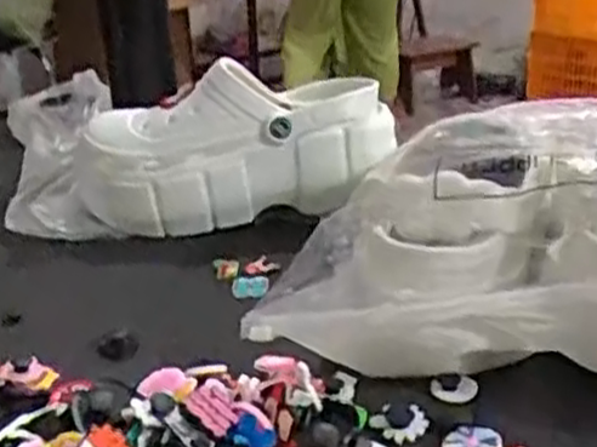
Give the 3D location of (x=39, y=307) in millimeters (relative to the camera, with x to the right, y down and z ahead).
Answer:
(-163, 53, 563)

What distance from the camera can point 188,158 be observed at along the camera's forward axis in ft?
2.15

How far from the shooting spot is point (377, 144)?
26.54 inches

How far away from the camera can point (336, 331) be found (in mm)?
453

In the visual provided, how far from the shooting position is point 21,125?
3.068ft

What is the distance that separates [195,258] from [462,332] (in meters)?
0.26

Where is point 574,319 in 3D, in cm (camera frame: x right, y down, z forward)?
(13.5, 4.7, 43.0)

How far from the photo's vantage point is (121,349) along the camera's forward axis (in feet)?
1.70

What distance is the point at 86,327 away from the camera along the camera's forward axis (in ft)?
1.78

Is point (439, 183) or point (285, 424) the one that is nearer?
point (285, 424)

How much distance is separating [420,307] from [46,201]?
327mm

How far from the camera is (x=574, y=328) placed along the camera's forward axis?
43.0 cm

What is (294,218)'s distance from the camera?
26.58 inches

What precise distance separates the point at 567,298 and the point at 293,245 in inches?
11.33

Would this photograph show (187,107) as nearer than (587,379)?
No

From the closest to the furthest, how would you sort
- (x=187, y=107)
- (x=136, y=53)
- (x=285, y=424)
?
(x=285, y=424)
(x=187, y=107)
(x=136, y=53)

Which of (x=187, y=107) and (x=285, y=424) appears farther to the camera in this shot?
(x=187, y=107)

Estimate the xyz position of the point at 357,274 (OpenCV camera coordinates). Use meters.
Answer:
(0.031, 0.027, 0.469)

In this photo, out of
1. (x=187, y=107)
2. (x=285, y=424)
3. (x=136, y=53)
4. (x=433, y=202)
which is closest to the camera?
(x=285, y=424)

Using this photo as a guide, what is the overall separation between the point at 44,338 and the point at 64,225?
131 millimetres

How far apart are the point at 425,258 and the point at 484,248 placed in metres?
0.03

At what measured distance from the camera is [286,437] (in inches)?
15.87

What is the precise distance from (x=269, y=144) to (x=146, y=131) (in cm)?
9.1
